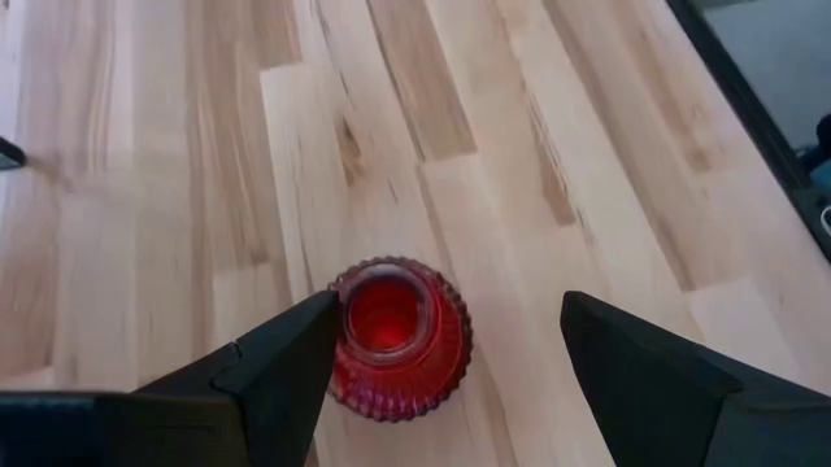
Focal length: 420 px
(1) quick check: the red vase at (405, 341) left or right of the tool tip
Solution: left
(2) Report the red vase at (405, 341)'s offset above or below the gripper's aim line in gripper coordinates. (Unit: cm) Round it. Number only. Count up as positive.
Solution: -3
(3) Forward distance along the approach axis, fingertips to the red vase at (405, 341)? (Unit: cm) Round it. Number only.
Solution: 3
